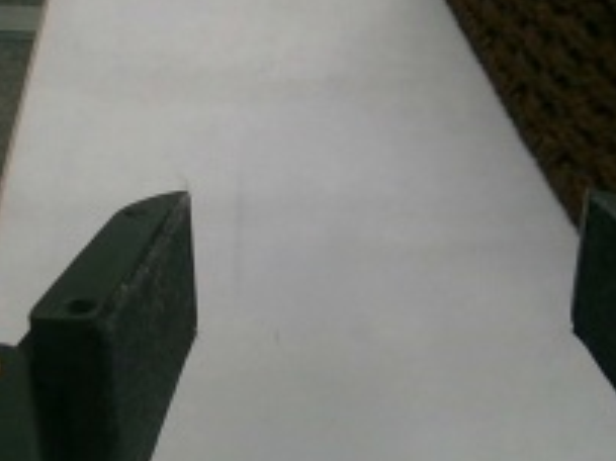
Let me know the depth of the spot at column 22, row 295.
0.191 m

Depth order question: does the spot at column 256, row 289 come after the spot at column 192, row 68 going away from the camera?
no

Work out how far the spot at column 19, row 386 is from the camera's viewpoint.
0.064 m

